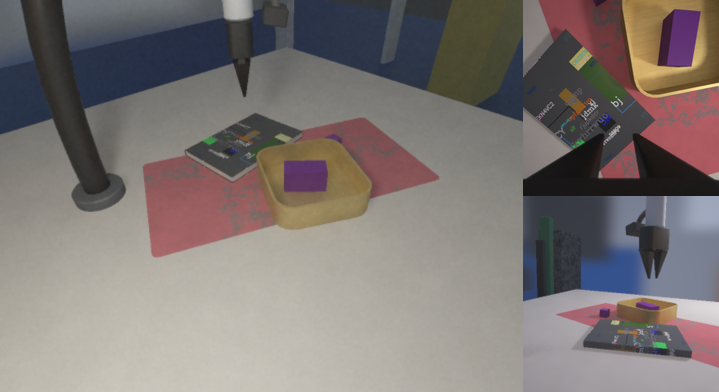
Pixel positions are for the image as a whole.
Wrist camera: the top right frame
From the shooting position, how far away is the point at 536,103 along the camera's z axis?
233mm

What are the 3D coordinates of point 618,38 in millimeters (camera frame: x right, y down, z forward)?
(-4, -103, 236)

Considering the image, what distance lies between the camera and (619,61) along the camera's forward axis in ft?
0.800

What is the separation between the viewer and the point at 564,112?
24.0 centimetres

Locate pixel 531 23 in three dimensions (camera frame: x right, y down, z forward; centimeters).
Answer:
(-14.8, -12.4, 22.2)

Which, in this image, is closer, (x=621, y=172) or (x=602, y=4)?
(x=602, y=4)

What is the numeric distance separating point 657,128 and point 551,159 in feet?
0.724

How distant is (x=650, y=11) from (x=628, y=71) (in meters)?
0.104

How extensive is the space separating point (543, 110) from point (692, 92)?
0.897 ft

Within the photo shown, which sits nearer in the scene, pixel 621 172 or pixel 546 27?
pixel 546 27

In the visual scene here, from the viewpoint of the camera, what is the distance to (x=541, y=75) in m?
0.225

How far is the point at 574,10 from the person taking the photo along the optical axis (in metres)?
0.223

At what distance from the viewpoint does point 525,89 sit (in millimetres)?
227

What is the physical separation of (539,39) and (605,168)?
27.1cm

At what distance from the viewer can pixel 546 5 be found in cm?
21.8

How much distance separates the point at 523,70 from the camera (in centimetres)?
23.5
